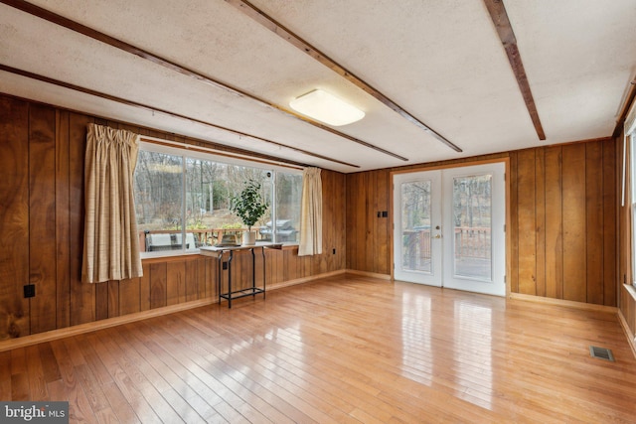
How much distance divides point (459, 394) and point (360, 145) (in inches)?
121

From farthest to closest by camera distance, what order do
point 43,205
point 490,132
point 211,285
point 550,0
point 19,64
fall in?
point 211,285, point 490,132, point 43,205, point 19,64, point 550,0

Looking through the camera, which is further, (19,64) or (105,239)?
(105,239)

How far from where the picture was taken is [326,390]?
6.82 ft

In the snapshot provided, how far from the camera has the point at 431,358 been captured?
2537 millimetres

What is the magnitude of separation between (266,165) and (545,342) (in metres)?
4.30

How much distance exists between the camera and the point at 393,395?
2.01 meters

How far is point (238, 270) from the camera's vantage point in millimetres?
4582

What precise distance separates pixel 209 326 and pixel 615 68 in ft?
13.8

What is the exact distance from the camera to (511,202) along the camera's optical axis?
4488 mm

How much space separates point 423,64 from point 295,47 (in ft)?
2.89

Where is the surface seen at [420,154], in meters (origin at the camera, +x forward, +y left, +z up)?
(4.70, -1.65, 0.92)

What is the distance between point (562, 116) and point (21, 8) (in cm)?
427

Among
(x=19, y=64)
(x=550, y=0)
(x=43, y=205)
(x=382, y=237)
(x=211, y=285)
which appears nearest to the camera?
(x=550, y=0)

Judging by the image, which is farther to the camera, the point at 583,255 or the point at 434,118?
the point at 583,255

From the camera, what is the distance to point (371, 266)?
6.19m

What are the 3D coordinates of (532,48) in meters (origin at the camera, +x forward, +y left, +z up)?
(1.80, -1.31, 1.01)

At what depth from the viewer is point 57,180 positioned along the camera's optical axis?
293cm

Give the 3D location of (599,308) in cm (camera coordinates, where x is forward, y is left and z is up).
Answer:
(382, -367, -126)

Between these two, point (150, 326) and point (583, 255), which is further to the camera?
point (583, 255)

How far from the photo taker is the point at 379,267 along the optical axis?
19.9ft

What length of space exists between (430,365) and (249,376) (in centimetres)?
146

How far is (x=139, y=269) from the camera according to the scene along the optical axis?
3359mm
